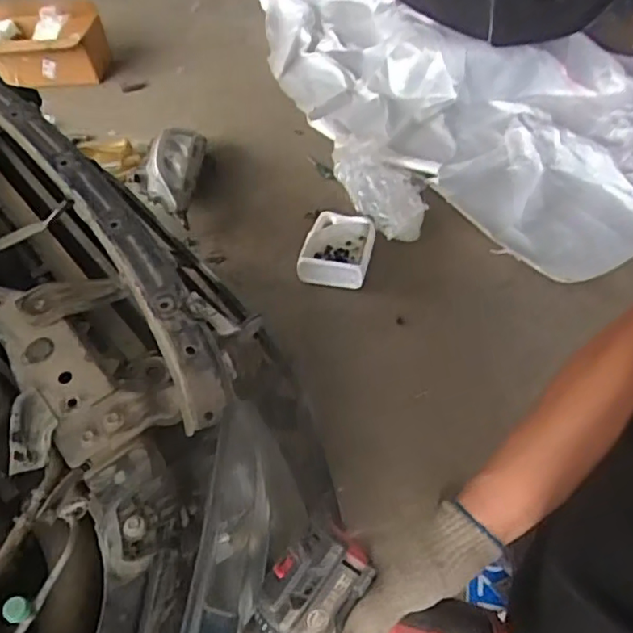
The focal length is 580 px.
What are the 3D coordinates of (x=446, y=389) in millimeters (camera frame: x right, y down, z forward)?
(359, 201, 1597)

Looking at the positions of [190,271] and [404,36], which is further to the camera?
[404,36]

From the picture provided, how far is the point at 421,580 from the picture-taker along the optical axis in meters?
0.425

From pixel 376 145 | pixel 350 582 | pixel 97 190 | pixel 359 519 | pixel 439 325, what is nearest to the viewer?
pixel 350 582

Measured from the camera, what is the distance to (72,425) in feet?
1.958

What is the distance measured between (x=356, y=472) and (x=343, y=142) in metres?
1.388

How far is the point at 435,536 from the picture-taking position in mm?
446

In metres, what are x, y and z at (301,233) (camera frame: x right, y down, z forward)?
(-0.053, -0.295, 2.070)

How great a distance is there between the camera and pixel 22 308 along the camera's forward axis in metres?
0.677

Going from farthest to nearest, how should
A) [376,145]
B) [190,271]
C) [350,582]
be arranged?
[376,145] > [190,271] > [350,582]

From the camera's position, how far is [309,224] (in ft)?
6.872

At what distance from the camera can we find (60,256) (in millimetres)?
801

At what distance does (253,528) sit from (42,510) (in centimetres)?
20.2

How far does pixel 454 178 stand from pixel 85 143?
63.13 inches

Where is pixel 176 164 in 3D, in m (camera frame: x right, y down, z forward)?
(-0.501, -0.545, 2.079)

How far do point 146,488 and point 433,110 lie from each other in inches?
90.32

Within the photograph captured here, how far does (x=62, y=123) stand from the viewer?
8.367 ft

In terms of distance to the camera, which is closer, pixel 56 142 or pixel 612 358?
pixel 612 358

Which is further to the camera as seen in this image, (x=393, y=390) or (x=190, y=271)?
(x=393, y=390)

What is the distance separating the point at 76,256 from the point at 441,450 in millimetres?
1050

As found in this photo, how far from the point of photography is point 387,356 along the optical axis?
169.4 cm

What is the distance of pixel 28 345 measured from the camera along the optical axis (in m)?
0.649

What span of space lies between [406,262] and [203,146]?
0.947 meters
